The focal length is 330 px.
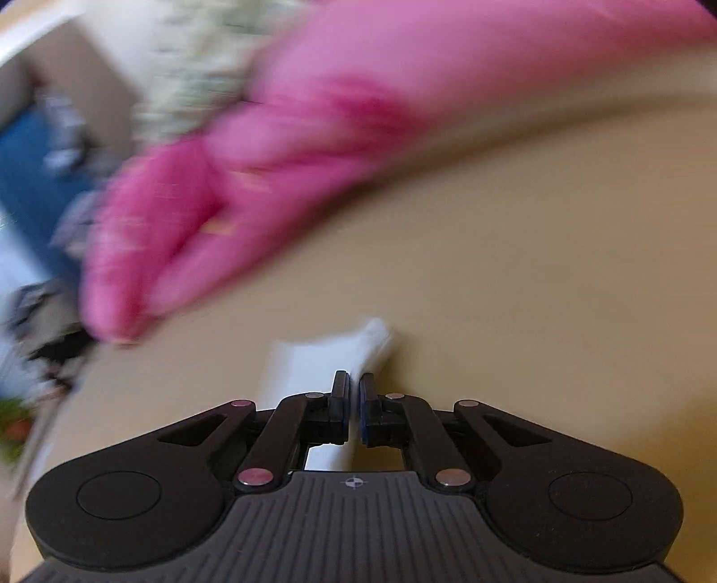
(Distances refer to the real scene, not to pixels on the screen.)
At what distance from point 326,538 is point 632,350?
156 mm

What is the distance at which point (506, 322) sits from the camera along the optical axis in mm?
179

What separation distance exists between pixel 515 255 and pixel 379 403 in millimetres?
159

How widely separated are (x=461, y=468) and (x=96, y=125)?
216.0cm

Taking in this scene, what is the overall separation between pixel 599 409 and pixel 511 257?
0.12 meters

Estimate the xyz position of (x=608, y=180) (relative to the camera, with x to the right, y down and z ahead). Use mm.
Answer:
(193, -95, 193)

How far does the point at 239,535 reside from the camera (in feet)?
0.14

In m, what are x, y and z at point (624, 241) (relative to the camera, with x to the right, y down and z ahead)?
(0.165, -0.039, 0.157)

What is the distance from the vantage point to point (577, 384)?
0.426ft

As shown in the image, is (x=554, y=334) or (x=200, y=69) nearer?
(x=554, y=334)

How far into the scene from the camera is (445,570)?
0.117 ft

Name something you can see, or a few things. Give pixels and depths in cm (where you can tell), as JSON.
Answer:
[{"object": "shirt", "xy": [358, 345]}, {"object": "tan bed", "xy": [537, 268], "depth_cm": 18.9}]

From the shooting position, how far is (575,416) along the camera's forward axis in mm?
121

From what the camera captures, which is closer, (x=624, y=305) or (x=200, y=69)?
(x=624, y=305)

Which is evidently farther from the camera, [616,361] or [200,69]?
[200,69]

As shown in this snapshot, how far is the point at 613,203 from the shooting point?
179mm

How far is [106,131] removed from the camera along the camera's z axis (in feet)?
4.23

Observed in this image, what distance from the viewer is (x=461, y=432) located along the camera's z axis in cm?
8.3
